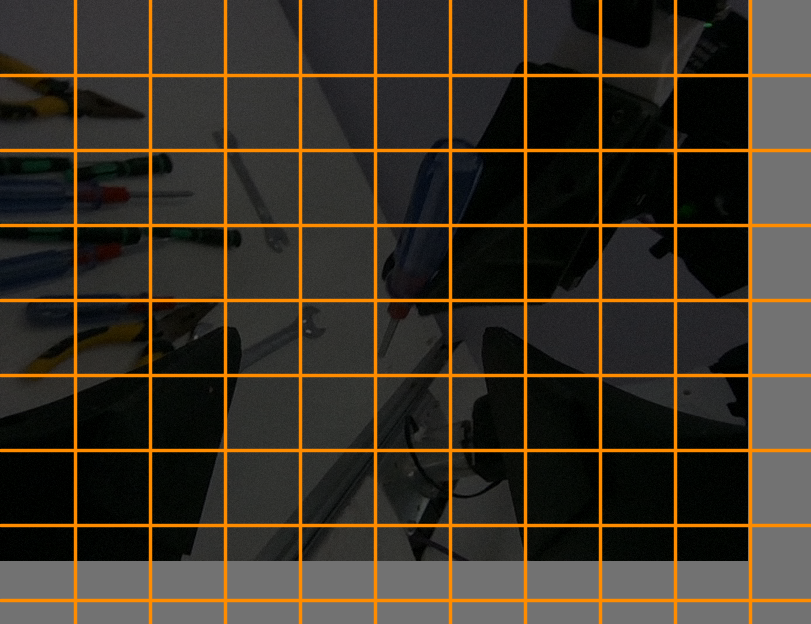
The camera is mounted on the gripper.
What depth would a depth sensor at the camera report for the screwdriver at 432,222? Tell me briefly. The camera is 0.156 meters from the screwdriver at 432,222.
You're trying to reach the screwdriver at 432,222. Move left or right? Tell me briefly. Should be right.
